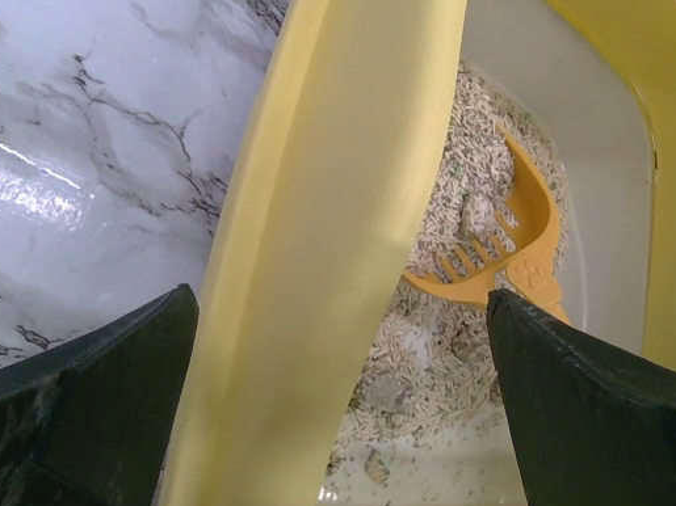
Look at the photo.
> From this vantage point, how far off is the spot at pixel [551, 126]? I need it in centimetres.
The camera is 33.9 cm from the spot at pixel [551, 126].
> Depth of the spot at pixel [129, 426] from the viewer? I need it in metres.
The spot at pixel [129, 426] sits about 0.110 m away.
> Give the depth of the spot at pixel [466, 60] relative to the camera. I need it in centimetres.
It's roughly 30.5 cm from the lens.
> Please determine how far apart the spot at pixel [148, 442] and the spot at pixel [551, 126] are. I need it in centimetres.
Around 31.7 cm, point to point.
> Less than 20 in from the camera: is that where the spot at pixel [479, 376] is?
Yes.
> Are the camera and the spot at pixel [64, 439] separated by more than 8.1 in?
No.
